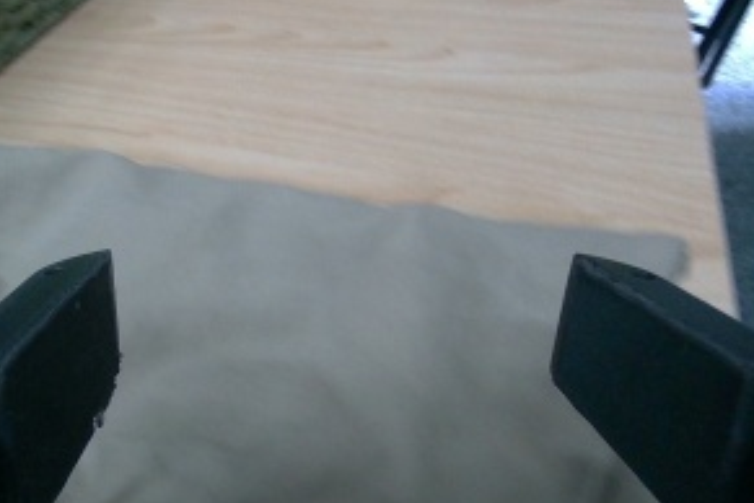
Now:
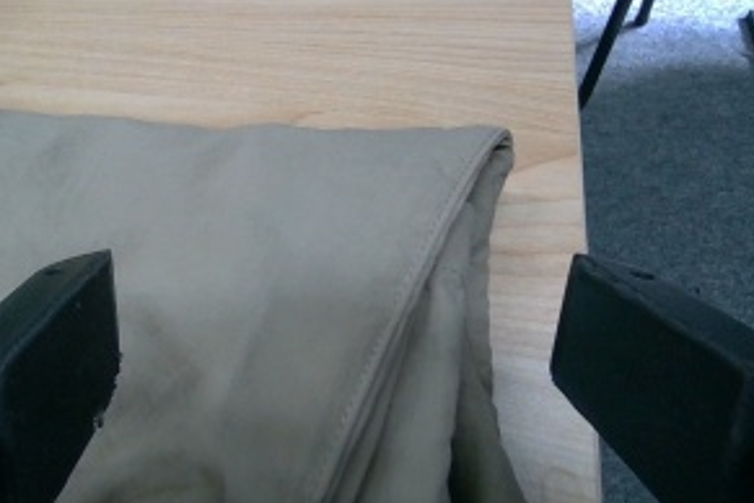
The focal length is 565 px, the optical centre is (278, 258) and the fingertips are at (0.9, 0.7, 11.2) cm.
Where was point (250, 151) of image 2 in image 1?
[412, 230]
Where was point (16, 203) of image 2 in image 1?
[192, 263]
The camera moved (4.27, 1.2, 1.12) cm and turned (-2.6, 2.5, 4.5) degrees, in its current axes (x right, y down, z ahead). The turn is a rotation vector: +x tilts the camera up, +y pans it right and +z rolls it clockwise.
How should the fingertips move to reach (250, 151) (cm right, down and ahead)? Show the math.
In image 1: (412, 230)
Lens distortion: small
With the camera's turn undone = (412, 230) rotated by (2.6, -2.5, -4.5) degrees = (383, 195)
Parallax in x = 383 - 250 = 133 px
Pixels from centre = 383 - 278 = 105 px
Depth = (focal length · move right - pixels from centre · move ahead) / parallax = (565 · 4.27 - 105 · 1.12) / 133 = (2412.55 - 117.6) / 133 = 2294.95 / 133 = 17.3 cm
Right of the camera = (x - centre x) · depth / focal length = (250 - 278) · 17.3 / 565 = -0.9 cm
Down from the camera = (y - centre y) · depth / focal length = (151 - 258) · 17.3 / 565 = -3.3 cm
From the fingertips = (right, down, depth) - fingertips = (-0.9, -3.3, 17.3) - (0.9, 0.7, 11.2) = (-1.8, -4.0, 6.1) cm
Between the fingers? no
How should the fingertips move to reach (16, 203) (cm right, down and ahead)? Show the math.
In image 1: (192, 263)
Lens distortion: small
With the camera's turn undone = (192, 263) rotated by (2.6, -2.5, -4.5) degrees = (166, 245)
Parallax in x = 166 - 16 = 150 px
Pixels from centre = 166 - 278 = -112 px
Depth = (focal length · move right - pixels from centre · move ahead) / parallax = (565 · 4.27 - (-112) · 1.12) / 150 = (2412.55 - (-125.44)) / 150 = 2537.99 / 150 = 16.9 cm
Right of the camera = (x - centre x) · depth / focal length = (16 - 278) · 16.9 / 565 = -7.8 cm
Down from the camera = (y - centre y) · depth / focal length = (203 - 258) · 16.9 / 565 = -1.6 cm
From the fingertips = (right, down, depth) - fingertips = (-7.8, -1.6, 16.9) - (0.9, 0.7, 11.2) = (-8.7, -2.3, 5.7) cm
Between the fingers? no
